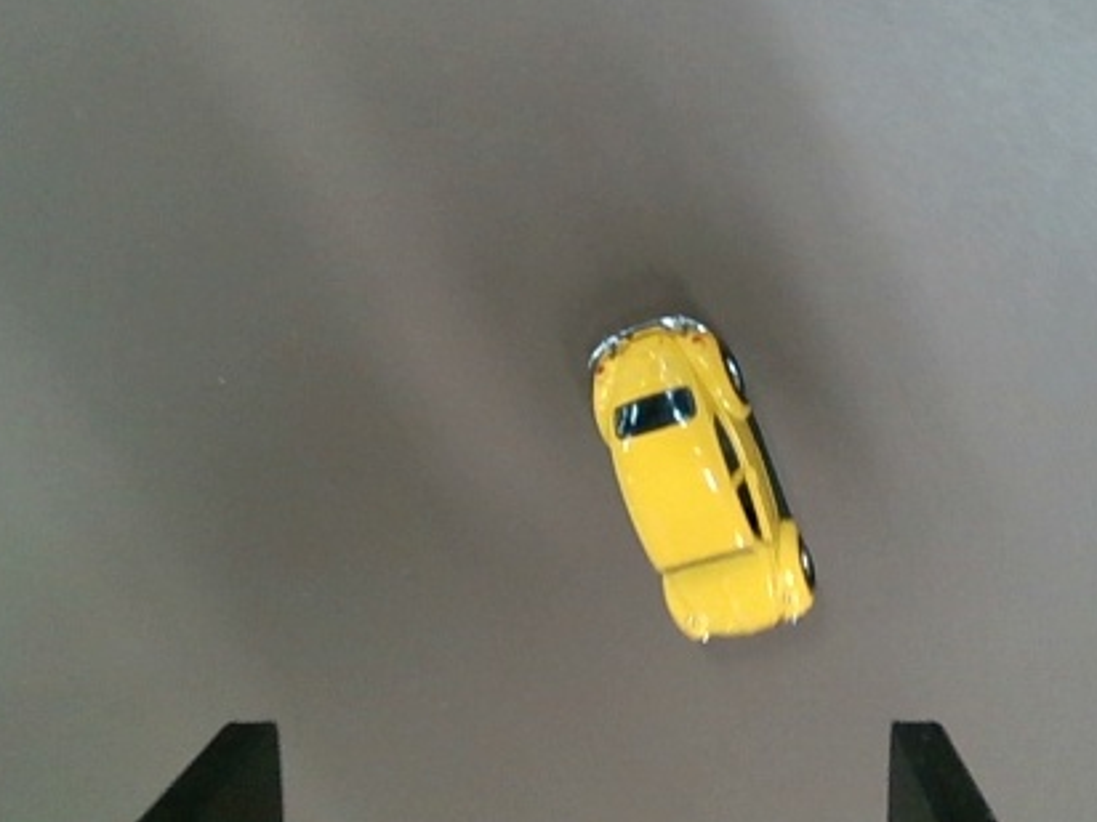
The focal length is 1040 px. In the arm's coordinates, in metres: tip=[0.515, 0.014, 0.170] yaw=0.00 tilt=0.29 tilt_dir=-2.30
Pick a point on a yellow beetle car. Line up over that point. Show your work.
Yellow beetle car: at (701, 488)
Going straight down, the gripper lands at: (719, 407)
Error right in the image ≈ -0.004 m
Error up in the image ≈ -0.022 m
Image right, in the arm's axes = (cos(yaw), sin(yaw)) = (cos(0.00), sin(0.00)) = (1.000, 0.000)
Image up, in the arm's axes = (-sin(yaw), cos(yaw)) = (0.000, 1.000)
Move = error right × image right + error up × image up = -0.004 × (1.000, 0.000) + (-0.022) × (0.000, 1.000) = (-0.004, -0.022) m
New position = tip + move = (0.515, 0.014) + (-0.004, -0.022) = (0.511, -0.008) m
Length of the move = √((-0.004)² + (-0.022)²) = 0.022 m
Lined up already (within 0.02 m)? 0.022 ≥ 0.02, so no
